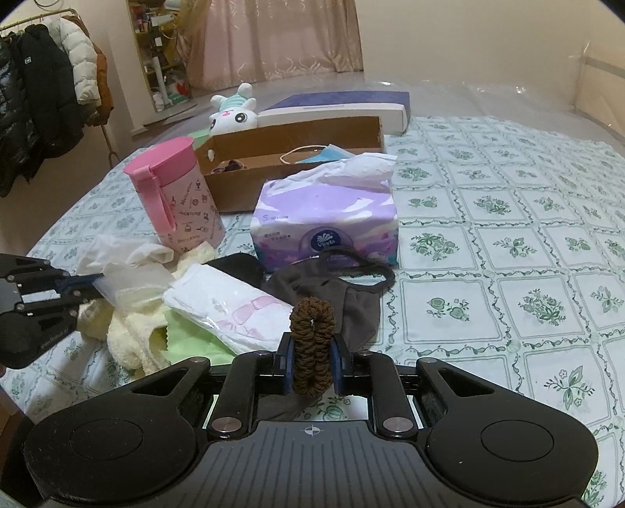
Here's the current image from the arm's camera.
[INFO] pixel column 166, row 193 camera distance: 28.2 cm
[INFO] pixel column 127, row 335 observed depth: 20.8 cm
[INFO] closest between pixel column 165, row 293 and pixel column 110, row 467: pixel column 110, row 467
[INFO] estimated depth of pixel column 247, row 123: 58.0 cm
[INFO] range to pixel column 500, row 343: 19.7 cm
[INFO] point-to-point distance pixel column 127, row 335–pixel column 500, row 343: 31.0 cm
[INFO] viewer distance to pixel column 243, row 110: 58.7 cm
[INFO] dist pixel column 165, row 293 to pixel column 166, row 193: 12.6 cm
